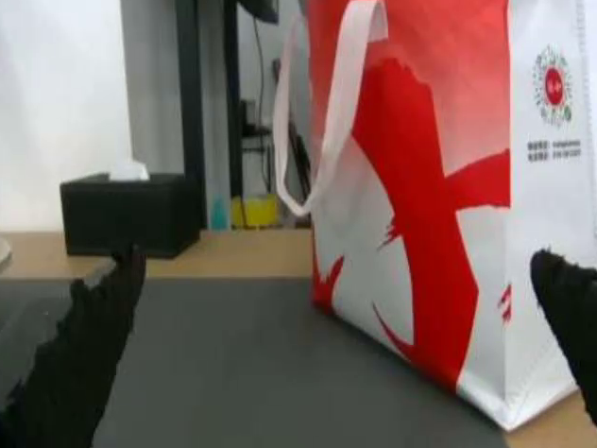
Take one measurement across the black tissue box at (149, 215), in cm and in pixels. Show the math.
True size ~ 22.8 cm
Edge pixels: (62, 214), (199, 216)
Size in the image = sqrt((199 - 62)**2 + (216 - 214)**2) = 137 px
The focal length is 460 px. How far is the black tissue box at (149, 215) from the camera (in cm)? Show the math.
Distance from the camera = focal length * true size / size in the image = 460 * 22.8 / 137 = 76.6 cm
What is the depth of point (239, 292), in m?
0.619
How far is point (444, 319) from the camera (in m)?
0.368
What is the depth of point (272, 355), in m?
0.473
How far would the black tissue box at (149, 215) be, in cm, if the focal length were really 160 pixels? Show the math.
Distance from the camera = focal length * true size / size in the image = 160 * 22.8 / 137 = 26.6 cm
